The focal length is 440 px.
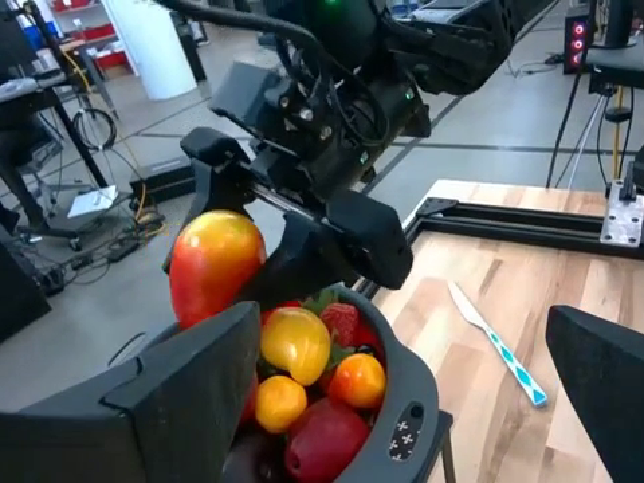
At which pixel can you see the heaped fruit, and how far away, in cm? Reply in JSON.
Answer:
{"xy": [315, 369], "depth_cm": 25.8}

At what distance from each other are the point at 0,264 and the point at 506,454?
2540 millimetres

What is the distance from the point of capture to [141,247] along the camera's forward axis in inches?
111.95

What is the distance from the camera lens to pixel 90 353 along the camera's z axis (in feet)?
6.90

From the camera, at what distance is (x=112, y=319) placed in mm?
2277

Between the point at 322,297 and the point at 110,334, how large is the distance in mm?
2164

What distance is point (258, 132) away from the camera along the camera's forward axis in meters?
0.24

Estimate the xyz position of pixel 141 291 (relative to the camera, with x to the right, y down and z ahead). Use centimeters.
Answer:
(-96.1, 27.1, 243.4)

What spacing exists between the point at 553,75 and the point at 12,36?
394.5 centimetres

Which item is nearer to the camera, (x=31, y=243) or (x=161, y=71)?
(x=31, y=243)

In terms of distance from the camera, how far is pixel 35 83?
8.782ft

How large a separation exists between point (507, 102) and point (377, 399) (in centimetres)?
369.9

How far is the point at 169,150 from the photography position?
388.9cm

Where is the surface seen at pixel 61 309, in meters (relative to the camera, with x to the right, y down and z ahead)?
(-1.397, 0.366, 2.474)

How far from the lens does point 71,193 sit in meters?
3.41

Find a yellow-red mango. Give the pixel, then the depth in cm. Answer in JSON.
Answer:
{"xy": [216, 263], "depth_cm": 25.1}

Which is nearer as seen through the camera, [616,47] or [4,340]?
[616,47]

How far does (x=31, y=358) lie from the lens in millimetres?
2177

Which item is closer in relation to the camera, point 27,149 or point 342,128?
point 342,128
